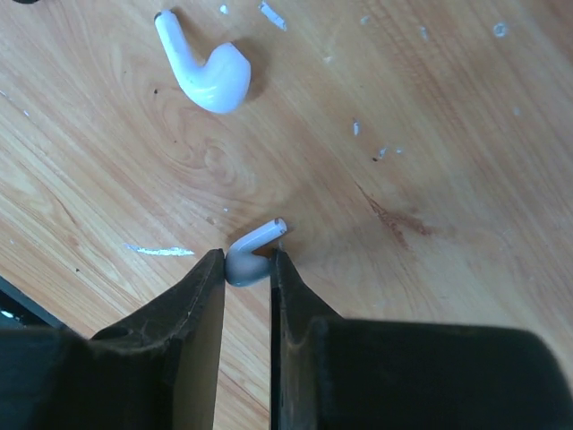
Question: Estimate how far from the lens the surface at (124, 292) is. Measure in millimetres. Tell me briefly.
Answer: The surface at (124, 292) lies at roughly 188 millimetres from the camera.

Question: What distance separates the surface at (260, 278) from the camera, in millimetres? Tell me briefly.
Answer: In this image, the depth of the surface at (260, 278) is roughly 150 millimetres.

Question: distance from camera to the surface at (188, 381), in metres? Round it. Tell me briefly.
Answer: The distance between the lens and the surface at (188, 381) is 0.07 metres.

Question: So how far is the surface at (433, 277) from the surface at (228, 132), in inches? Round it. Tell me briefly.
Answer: As the crow flies, the surface at (433, 277) to the surface at (228, 132) is 3 inches.

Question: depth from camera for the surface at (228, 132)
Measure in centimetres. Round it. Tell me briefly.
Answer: The depth of the surface at (228, 132) is 12 centimetres.

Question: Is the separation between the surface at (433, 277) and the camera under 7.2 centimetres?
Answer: no

